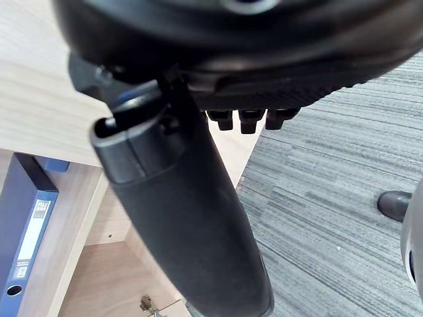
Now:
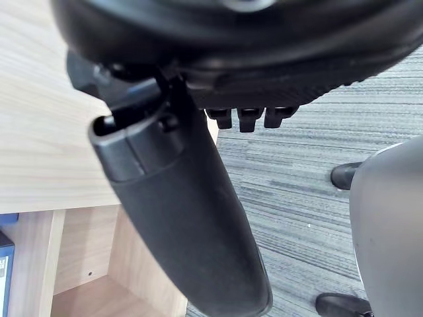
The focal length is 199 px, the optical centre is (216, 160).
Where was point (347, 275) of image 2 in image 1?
[368, 309]
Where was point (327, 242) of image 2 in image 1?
[354, 269]
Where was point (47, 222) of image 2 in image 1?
[94, 178]
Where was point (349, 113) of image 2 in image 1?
[414, 140]
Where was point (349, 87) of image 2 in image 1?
[420, 112]
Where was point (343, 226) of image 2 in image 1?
[376, 258]
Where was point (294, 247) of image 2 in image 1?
[316, 266]
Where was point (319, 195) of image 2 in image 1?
[358, 220]
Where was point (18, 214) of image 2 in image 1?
[68, 164]
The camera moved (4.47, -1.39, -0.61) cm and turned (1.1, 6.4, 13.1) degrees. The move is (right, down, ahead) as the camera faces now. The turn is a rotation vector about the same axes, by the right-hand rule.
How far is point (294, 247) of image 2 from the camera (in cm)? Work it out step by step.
Same point in image 1: (316, 266)
Lens distortion: small
With the camera's turn undone = (316, 266) rotated by (-1.1, -6.4, -13.1) degrees = (311, 243)
Disparity in x = 311 − 294 = 17 px
Pixels from centre = 311 − 216 = 95 px
Depth = (focal length × move right − pixels from centre × move ahead) ÷ disparity = (199 × 4.47 − 95 × (-0.61)) ÷ 17 = (889.53 − (-57.95)) ÷ 17 = 947.48 ÷ 17 = 55.7 cm
